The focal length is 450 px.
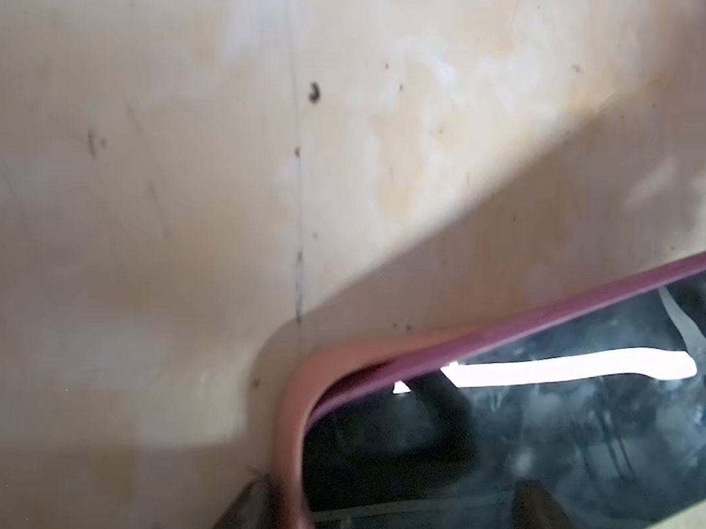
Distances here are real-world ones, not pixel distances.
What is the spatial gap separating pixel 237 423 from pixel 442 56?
9.3 cm

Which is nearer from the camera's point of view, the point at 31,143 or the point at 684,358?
the point at 31,143

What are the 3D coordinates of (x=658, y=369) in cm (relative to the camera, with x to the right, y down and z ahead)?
(8.1, 2.6, 11.2)

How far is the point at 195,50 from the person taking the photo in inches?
3.23

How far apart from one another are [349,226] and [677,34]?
0.567ft

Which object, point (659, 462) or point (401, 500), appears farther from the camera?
point (659, 462)

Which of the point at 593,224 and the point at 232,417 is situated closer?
the point at 232,417

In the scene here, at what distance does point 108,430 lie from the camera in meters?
0.085

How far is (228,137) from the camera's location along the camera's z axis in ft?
0.285

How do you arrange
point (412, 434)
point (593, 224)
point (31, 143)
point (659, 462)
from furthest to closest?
1. point (593, 224)
2. point (659, 462)
3. point (412, 434)
4. point (31, 143)

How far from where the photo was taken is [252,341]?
3.77 inches

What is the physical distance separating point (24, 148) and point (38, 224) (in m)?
0.011

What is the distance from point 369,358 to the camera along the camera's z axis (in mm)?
101

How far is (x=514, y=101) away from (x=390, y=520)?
10.7 centimetres

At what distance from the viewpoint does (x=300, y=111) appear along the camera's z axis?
0.093m

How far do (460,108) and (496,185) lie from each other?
2.4 cm

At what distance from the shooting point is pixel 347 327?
107mm

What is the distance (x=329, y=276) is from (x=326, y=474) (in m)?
0.038

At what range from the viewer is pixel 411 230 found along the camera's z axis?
11.2cm

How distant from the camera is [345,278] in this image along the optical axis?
0.104m

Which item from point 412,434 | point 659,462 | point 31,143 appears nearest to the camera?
point 31,143

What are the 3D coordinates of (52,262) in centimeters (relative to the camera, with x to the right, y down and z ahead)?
(-4.7, 0.0, 7.7)

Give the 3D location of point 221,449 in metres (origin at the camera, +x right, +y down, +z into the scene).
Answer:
(-0.026, 0.035, 0.096)
